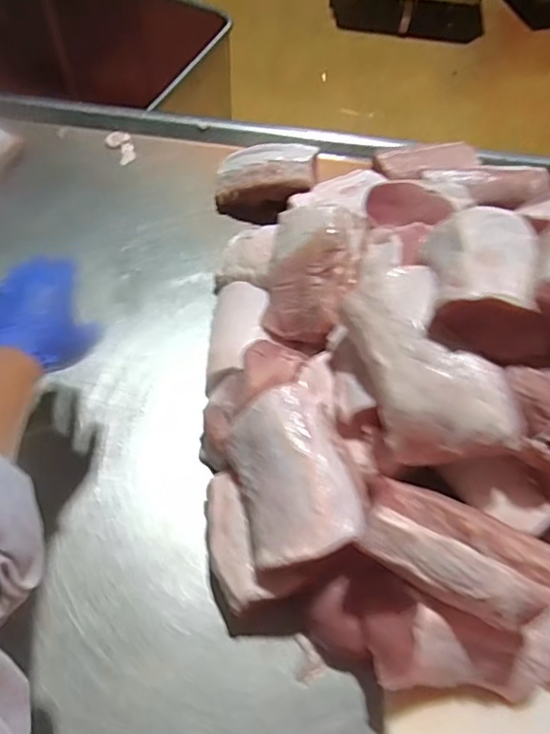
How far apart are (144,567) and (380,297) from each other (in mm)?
390

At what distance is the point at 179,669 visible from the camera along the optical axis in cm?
56.5

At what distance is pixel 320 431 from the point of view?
0.556m

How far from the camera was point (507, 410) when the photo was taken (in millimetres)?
490

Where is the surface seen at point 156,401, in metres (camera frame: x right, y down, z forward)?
(-0.155, 0.045, 0.720)

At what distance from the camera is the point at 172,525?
0.638 metres

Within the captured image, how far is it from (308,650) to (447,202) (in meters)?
0.561

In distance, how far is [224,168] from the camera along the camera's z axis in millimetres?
880

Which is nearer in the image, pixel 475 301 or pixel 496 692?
pixel 475 301

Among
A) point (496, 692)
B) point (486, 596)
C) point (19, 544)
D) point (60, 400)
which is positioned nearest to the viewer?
point (19, 544)

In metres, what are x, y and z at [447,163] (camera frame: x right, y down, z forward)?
(0.280, -0.330, 0.893)

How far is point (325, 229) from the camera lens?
0.679 meters

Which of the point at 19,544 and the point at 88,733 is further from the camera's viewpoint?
the point at 88,733

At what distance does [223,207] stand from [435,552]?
2.063ft

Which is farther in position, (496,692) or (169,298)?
(169,298)

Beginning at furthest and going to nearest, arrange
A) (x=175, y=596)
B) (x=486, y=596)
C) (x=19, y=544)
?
(x=175, y=596), (x=486, y=596), (x=19, y=544)

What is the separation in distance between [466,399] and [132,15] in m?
1.566

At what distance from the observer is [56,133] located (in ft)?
3.123

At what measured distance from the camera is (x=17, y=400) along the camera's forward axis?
17.56 inches

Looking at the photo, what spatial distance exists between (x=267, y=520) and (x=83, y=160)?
0.715m

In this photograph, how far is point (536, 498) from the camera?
531 mm

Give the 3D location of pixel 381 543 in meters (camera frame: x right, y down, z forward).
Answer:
(0.092, 0.153, 0.477)

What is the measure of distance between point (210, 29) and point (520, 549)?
149.7cm
